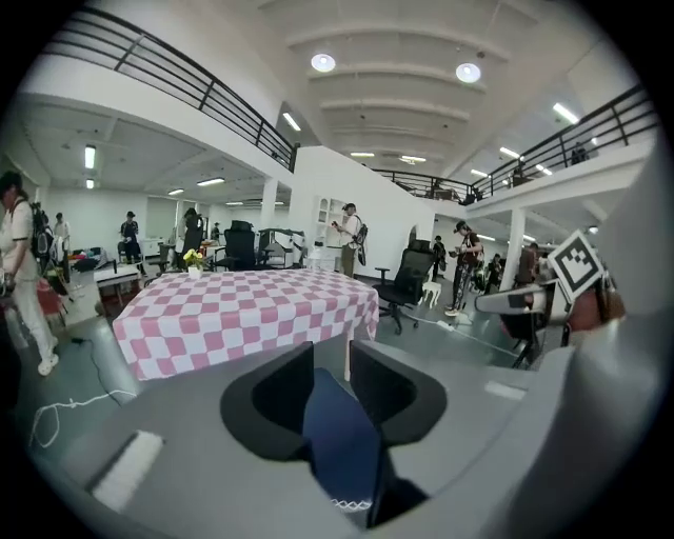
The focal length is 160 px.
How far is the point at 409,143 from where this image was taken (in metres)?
4.009

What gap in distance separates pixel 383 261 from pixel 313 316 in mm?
2927

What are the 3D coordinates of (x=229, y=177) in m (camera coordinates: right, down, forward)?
(-2.550, -2.279, 3.272)

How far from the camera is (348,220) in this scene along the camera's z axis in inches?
114.48

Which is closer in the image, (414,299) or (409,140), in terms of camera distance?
(414,299)

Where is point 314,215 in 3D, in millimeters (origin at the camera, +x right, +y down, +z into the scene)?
(-327, -1099, 3230)

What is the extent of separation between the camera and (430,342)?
145.5 centimetres

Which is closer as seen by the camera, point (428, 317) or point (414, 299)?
point (414, 299)

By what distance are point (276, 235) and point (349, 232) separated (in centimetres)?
142.1

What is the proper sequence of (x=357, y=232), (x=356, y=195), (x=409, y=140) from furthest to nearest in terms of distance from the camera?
(x=409, y=140)
(x=356, y=195)
(x=357, y=232)

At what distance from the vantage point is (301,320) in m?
0.628

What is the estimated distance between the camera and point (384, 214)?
3209 mm

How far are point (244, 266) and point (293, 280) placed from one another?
1545 mm

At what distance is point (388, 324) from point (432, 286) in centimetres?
141.9

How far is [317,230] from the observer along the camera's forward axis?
328.4 centimetres

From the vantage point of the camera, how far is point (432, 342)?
1.459 metres

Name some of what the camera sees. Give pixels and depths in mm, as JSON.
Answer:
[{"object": "table", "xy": [237, 315], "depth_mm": 474}]

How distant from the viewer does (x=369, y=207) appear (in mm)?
3249
